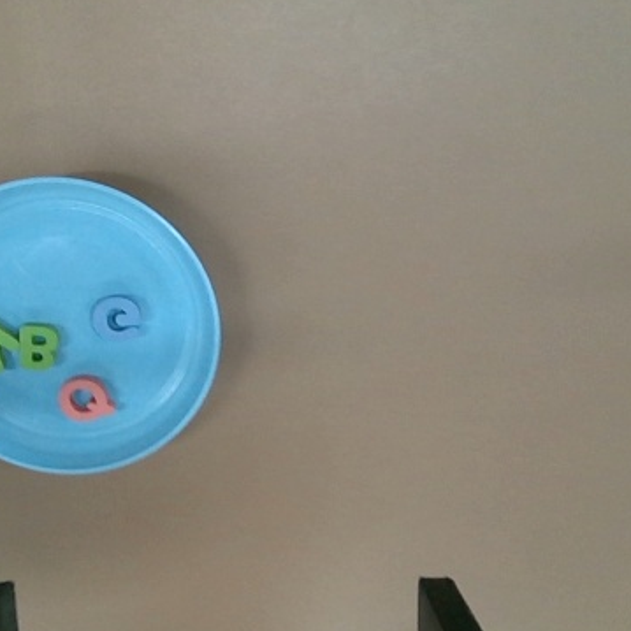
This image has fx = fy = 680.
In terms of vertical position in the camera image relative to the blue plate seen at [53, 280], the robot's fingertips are further down.
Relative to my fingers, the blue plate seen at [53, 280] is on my left.
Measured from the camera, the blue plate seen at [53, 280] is 44 cm away.
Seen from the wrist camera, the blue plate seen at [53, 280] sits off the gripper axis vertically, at 7 cm up.
